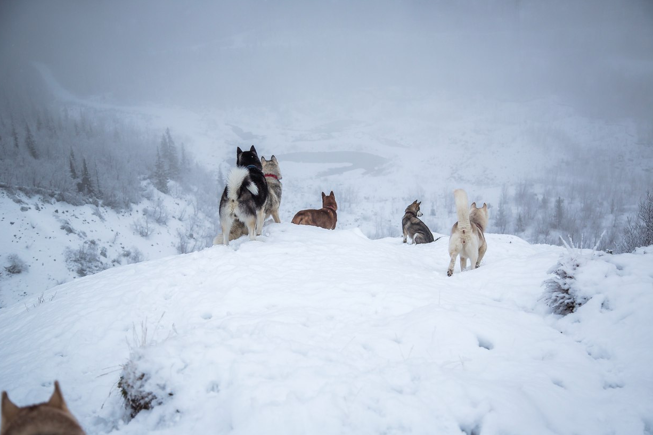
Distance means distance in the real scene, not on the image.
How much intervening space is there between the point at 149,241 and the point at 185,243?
4.46 metres

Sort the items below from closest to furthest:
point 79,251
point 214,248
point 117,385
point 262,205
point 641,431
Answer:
point 641,431 → point 117,385 → point 214,248 → point 262,205 → point 79,251

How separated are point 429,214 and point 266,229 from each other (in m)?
71.6

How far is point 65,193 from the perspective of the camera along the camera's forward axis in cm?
3456

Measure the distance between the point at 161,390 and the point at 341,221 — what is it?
65.9 metres

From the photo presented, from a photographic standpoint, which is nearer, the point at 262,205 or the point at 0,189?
the point at 262,205

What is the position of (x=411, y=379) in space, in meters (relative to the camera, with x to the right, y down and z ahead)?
(0.81, 1.54, 2.57)

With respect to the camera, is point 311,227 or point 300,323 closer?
point 300,323

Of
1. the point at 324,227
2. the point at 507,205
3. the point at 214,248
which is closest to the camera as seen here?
the point at 214,248

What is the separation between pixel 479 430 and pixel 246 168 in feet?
21.0

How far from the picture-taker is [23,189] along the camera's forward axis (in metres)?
30.8

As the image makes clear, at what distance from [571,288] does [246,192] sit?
260 inches

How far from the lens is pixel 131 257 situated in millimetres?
33138

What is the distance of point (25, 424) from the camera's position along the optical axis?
1389 millimetres

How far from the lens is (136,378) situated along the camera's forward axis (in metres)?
2.54

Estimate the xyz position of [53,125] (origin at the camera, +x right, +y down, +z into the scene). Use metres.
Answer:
(-68.34, -22.94, 67.16)

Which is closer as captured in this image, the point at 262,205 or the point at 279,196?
the point at 262,205

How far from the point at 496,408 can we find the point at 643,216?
3066cm

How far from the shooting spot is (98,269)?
97.6 ft

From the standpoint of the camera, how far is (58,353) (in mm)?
3450

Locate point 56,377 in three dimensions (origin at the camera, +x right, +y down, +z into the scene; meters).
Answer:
(-3.05, 1.81, 3.06)

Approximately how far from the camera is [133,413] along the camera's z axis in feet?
8.08

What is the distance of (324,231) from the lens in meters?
9.72
